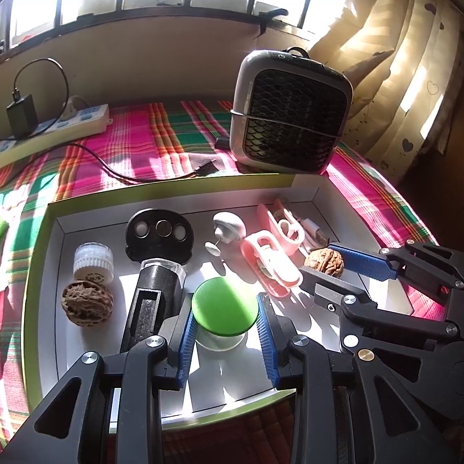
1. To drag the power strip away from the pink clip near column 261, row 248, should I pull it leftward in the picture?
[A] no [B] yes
[B] yes
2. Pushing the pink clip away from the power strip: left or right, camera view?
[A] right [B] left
[A] right
